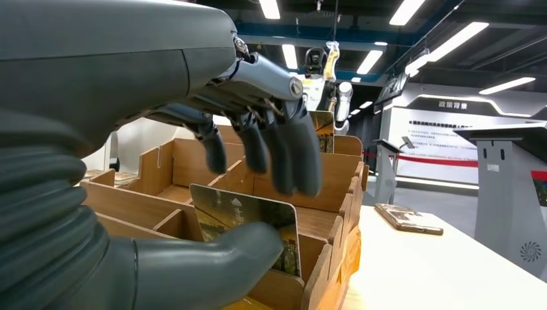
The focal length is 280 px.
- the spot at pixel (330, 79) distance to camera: 2.36 meters
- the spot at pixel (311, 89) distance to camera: 2.37 meters
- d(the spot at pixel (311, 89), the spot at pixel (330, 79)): 0.18 meters
